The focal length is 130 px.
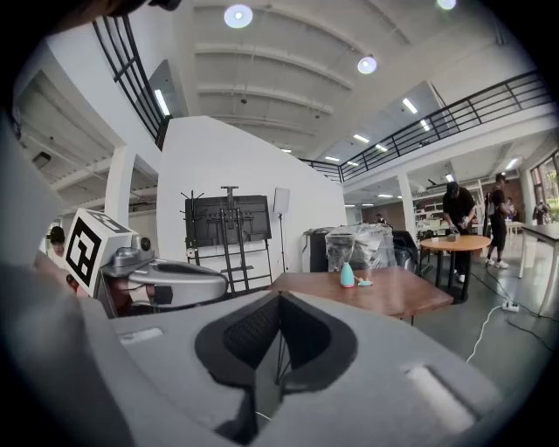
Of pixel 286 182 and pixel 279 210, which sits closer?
pixel 279 210

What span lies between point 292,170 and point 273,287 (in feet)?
7.207

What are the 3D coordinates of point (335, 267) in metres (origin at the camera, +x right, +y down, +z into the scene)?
(0.536, 0.422, 1.205)

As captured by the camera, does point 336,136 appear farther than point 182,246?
Yes

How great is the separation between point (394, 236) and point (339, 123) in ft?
16.596

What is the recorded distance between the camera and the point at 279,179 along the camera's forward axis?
7.517 ft

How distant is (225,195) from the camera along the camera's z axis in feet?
6.071

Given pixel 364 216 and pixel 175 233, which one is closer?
pixel 175 233

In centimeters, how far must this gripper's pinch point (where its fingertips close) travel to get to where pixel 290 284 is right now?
82.5

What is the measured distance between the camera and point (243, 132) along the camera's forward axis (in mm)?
2129

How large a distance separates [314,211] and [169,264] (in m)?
2.533

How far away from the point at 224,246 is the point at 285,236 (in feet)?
3.226

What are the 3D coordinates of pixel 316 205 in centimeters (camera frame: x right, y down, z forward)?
(71.4, -37.8, 258.2)

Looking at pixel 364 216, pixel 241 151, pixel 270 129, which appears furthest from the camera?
pixel 364 216

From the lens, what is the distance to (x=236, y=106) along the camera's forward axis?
12.656 ft

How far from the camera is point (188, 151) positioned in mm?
1686

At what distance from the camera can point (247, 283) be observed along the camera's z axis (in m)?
1.660

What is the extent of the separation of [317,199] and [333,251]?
5.218ft

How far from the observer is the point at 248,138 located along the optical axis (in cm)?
215.0

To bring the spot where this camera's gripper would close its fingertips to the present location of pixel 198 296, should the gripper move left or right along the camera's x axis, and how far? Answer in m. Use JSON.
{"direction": "left", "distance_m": 0.071}

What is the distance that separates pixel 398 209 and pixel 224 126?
690.8 cm

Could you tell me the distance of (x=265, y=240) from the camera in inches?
79.95

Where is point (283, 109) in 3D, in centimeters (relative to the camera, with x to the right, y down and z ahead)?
(9.5, -446.6, 418.1)

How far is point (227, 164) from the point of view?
191.7cm

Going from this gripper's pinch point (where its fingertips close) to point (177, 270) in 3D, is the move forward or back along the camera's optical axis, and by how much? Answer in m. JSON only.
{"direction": "forward", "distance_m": 0.040}

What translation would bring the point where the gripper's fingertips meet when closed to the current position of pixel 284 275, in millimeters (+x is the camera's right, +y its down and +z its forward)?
(34, 362, 927)

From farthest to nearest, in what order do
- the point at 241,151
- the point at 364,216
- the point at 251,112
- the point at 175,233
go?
the point at 364,216 > the point at 251,112 > the point at 241,151 > the point at 175,233
